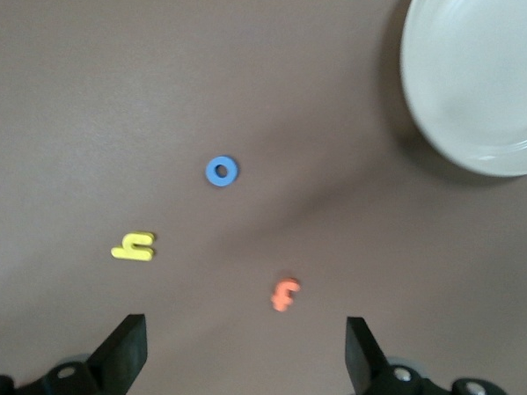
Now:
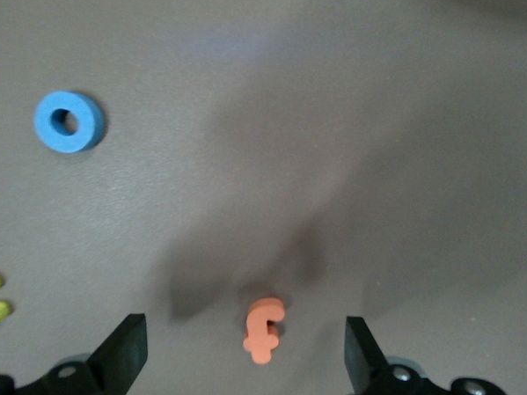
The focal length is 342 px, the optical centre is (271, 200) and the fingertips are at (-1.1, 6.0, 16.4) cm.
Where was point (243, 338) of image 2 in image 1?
[270, 295]
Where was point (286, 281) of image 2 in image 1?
[302, 272]
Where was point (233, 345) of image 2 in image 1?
[265, 298]
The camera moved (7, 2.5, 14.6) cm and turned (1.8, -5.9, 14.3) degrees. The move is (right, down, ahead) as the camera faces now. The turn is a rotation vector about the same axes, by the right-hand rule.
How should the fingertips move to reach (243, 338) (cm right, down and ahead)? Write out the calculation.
In image 1: (270, 295)
Lens distortion: small
Without the rotation = (270, 295) rotated by (-1.8, 5.9, -14.3) degrees = (330, 300)
Parallax in x = 330 - 243 = 87 px
Pixels from centre = 330 - 271 = 59 px
Depth = (focal length * move right - pixels from centre * move ahead) / parallax = (342 * 7 - 59 * 14.6) / 87 = (2394 - 861.4) / 87 = 1532.6 / 87 = 17.6 cm
Right of the camera = (x - centre x) * depth / focal length = (243 - 271) * 17.6 / 342 = -1.4 cm
Down from the camera = (y - centre y) * depth / focal length = (338 - 200) * 17.6 / 342 = 7.1 cm
Offset = (right, down, depth) - fingertips = (-1.4, 7.1, 17.6) - (-1.1, 6.0, 16.4) = (-0.3, 1.1, 1.2) cm
Is that point where the fingertips would close? maybe
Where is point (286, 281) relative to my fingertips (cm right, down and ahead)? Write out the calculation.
In image 1: (302, 272)
Lens distortion: small
Without the rotation = (302, 272) rotated by (-1.8, 5.9, -14.3) degrees = (357, 270)
Parallax in x = 357 - 286 = 71 px
Pixels from centre = 357 - 271 = 86 px
Depth = (focal length * move right - pixels from centre * move ahead) / parallax = (342 * 7 - 86 * 14.6) / 71 = (2394 - 1255.6) / 71 = 1138.4 / 71 = 16.0 cm
Right of the camera = (x - centre x) * depth / focal length = (286 - 271) * 16.0 / 342 = 0.7 cm
Down from the camera = (y - centre y) * depth / focal length = (281 - 200) * 16.0 / 342 = 3.8 cm
Offset = (right, down, depth) - fingertips = (0.7, 3.8, 16.0) - (-1.1, 6.0, 16.4) = (1.8, -2.2, -0.4) cm
Is that point where the fingertips would close? no
